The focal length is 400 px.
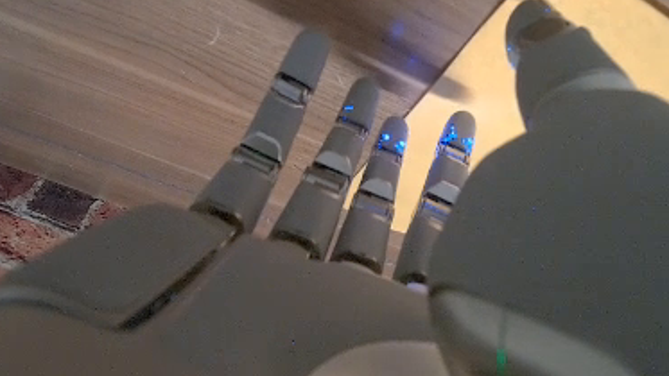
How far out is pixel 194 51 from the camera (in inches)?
9.46

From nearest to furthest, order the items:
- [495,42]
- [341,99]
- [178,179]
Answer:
[495,42]
[341,99]
[178,179]

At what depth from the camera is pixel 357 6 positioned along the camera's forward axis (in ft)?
0.543

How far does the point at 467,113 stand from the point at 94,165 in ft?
1.735

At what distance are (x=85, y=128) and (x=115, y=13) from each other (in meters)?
0.241

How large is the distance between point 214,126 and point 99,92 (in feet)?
0.307

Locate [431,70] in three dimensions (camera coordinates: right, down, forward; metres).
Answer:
(0.047, -0.052, 0.183)

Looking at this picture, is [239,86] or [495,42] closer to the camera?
[495,42]

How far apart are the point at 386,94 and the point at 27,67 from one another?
29.4 centimetres

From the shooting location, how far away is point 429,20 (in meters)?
0.158

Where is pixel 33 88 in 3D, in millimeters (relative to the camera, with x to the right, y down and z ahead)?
(-254, -80, 380)

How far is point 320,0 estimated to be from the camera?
17.1cm

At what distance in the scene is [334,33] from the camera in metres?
0.185

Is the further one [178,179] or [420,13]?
[178,179]

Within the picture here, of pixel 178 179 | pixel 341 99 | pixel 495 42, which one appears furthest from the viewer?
pixel 178 179

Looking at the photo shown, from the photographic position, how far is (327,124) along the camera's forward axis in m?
0.263

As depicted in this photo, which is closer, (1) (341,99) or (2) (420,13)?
(2) (420,13)

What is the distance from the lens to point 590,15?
0.129 m

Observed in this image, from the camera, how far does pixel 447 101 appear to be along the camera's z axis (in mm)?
199

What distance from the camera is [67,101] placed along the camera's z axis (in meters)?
0.381

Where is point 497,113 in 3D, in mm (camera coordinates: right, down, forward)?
(84, -35, 193)

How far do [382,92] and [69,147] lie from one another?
454 millimetres

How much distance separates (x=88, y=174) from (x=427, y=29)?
0.599m
